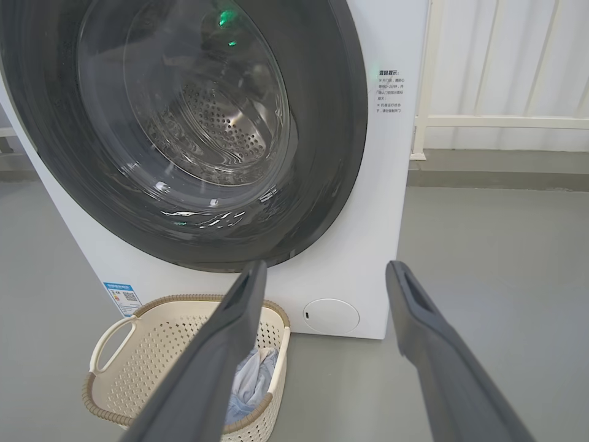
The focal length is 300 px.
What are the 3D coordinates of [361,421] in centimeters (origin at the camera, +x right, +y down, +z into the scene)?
(10.6, 31.8, 47.0)

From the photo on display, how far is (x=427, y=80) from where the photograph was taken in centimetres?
101.1

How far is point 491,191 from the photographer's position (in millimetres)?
1058

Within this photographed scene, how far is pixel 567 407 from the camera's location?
1.441 feet

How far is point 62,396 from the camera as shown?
568 millimetres

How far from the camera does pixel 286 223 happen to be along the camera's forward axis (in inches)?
16.31

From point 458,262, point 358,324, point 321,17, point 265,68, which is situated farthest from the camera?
point 458,262

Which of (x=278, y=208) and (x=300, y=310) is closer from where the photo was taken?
(x=278, y=208)

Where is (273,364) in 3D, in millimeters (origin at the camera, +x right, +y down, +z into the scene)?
(-33, 232, 493)

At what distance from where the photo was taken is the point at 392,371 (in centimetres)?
53.4

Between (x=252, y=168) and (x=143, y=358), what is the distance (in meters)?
0.385

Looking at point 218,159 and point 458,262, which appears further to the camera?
point 458,262

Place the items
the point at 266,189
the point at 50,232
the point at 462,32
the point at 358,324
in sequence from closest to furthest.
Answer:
1. the point at 266,189
2. the point at 358,324
3. the point at 462,32
4. the point at 50,232

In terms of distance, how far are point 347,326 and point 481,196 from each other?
2.623ft

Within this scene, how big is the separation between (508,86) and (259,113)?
1.062 metres

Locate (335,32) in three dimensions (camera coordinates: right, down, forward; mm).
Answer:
(38, -176, 276)

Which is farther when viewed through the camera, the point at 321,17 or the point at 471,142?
the point at 471,142

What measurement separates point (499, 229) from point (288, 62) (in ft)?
2.779

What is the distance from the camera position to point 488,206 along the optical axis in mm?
979

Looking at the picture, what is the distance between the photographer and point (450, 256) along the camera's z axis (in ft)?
2.579

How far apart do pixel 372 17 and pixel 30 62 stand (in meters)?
0.414

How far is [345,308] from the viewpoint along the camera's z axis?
1.771 ft

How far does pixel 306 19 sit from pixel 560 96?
1.197 m
